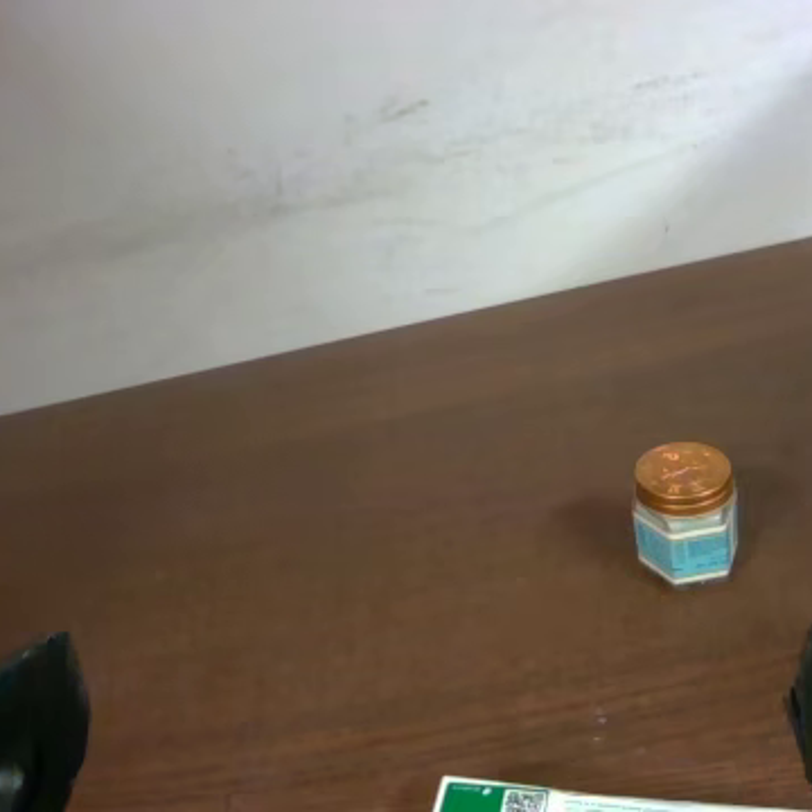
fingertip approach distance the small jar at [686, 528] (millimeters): 177
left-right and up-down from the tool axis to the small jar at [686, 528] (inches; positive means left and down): [-3.9, 4.1]
